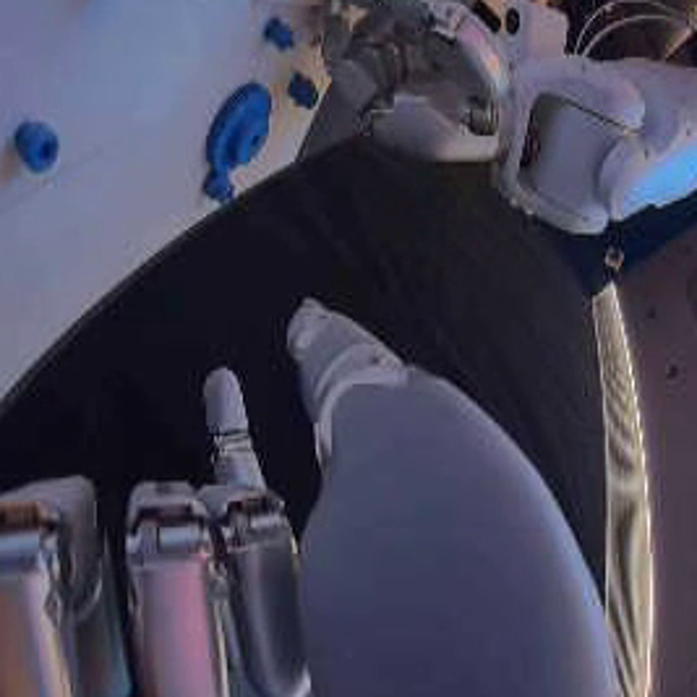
The spot at x=58, y=168 sits 12.2 cm from the camera.
The camera sees the spot at x=147, y=137 at a depth of 17.1 cm.
Along the camera's viewing axis, the spot at x=293, y=147 is 38.6 cm out.
As the crow flies, the spot at x=293, y=147 to the spot at x=61, y=228 is 28.6 cm.
